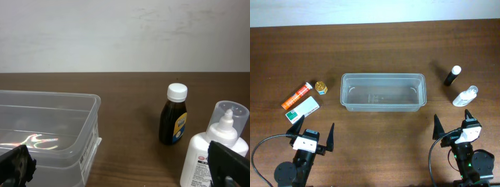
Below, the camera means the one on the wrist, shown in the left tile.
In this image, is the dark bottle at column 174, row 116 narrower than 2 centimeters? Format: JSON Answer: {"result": false}
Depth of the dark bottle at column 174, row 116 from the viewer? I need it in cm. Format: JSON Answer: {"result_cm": 29}
